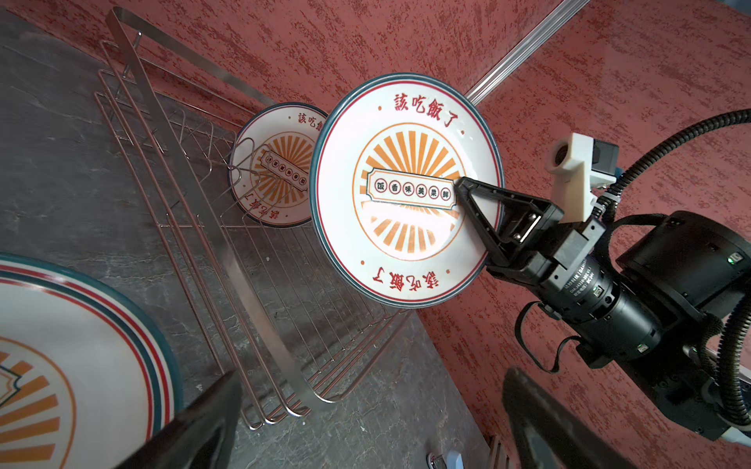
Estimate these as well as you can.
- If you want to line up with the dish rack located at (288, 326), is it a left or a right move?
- With respect to the fingers, the dish rack is located on the left.
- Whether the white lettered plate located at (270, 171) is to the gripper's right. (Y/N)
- N
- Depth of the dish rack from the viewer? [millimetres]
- The depth at the dish rack is 341mm.
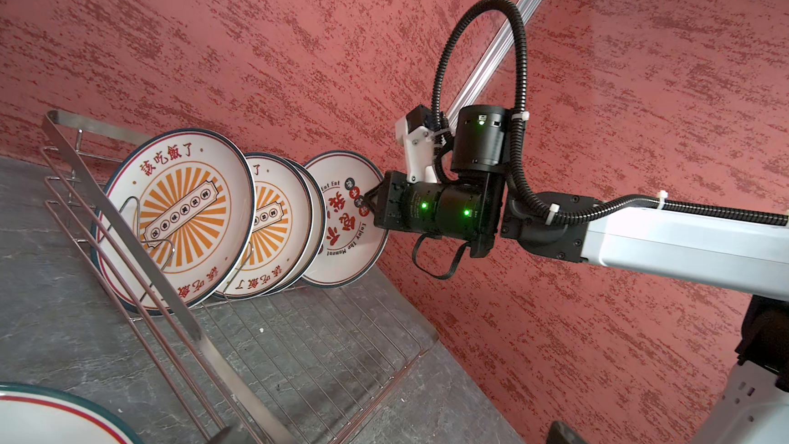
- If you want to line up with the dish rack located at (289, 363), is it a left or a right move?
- With respect to the fingers, the dish rack is located on the left.
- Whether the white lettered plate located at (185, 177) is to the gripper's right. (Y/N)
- N
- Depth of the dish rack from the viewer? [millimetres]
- The depth at the dish rack is 395mm.
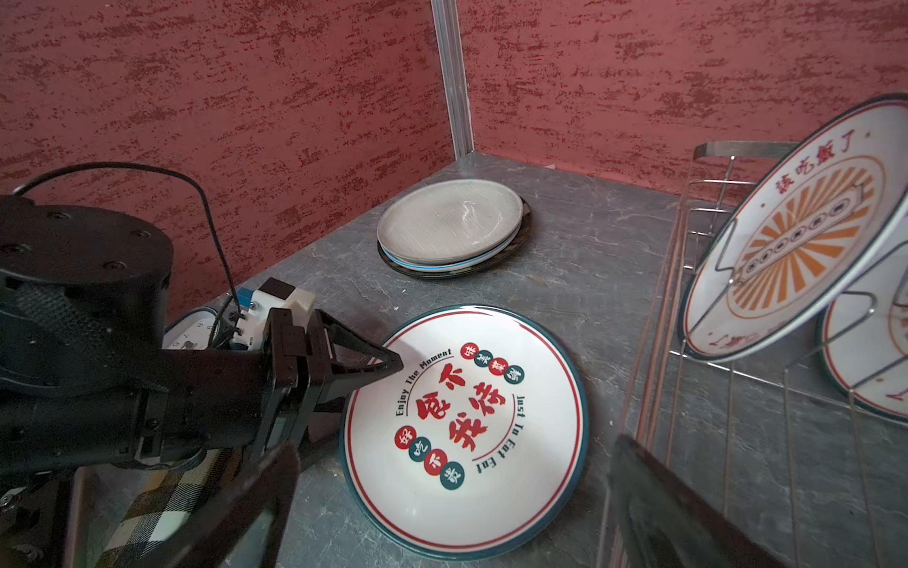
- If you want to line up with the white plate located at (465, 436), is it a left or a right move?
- With respect to the fingers, the white plate located at (465, 436) is located on the right.
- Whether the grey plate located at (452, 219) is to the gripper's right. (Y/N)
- Y
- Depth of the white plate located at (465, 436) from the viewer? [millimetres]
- The depth at the white plate located at (465, 436) is 261mm.
